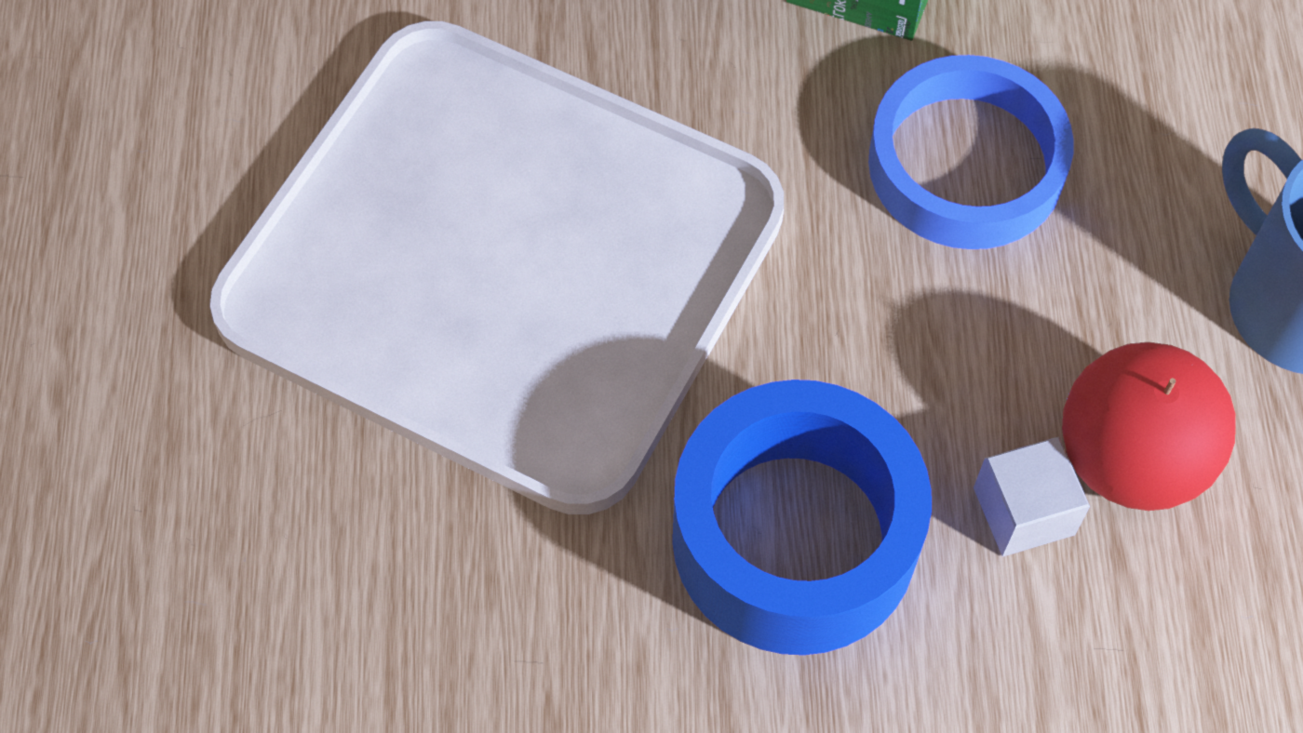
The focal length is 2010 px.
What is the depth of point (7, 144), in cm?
96.0
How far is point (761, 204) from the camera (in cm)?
94.5
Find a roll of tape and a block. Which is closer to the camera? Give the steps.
Roll of tape: pixel (996, 91), depth: about 96.6 cm
Block: pixel (1030, 496), depth: about 84.6 cm
Comparison: 84.6 < 96.6
Answer: block
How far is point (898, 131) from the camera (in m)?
0.97
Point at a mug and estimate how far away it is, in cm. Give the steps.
Pixel: (1271, 254)
Edge pixels: (1262, 129), (1262, 356)
Size in pixels = 356 - 129 = 227 px
Real size: about 10.3 cm
Distance = focal length * real size / size in pixels = 2010 * 10.3 / 227 = 91.2 cm
